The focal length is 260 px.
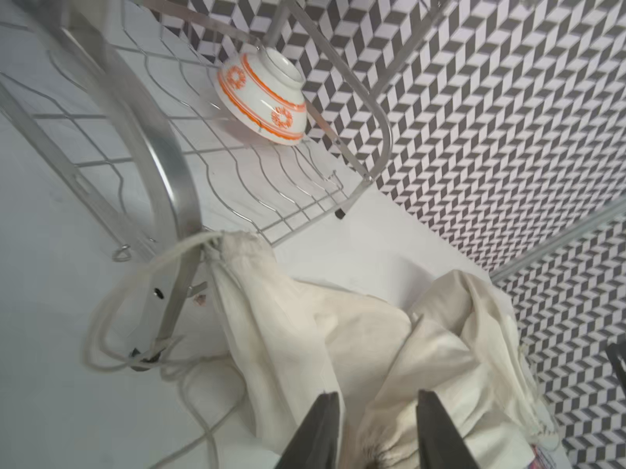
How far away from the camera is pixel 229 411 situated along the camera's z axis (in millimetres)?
208

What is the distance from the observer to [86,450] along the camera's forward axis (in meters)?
0.178

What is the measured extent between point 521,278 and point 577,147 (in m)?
0.406

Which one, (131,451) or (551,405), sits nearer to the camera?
(131,451)

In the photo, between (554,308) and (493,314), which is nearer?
(493,314)

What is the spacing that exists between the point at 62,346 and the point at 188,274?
124 mm

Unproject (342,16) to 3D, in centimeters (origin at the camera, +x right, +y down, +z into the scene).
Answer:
(5.1, -32.6, 43.2)

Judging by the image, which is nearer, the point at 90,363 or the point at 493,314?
the point at 90,363

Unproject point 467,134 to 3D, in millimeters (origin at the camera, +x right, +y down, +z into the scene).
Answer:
(325, -196, 511)

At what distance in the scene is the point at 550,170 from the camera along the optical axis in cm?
54.1

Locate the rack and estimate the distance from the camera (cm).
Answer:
(177, 183), 11.5 cm

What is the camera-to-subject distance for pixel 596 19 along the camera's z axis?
1.213ft

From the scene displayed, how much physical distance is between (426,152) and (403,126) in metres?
0.080

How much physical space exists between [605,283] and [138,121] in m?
0.955

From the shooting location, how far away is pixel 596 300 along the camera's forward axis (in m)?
0.571

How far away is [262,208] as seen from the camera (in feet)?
1.158

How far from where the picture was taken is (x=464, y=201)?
0.619 meters

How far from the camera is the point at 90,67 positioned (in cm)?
10.4
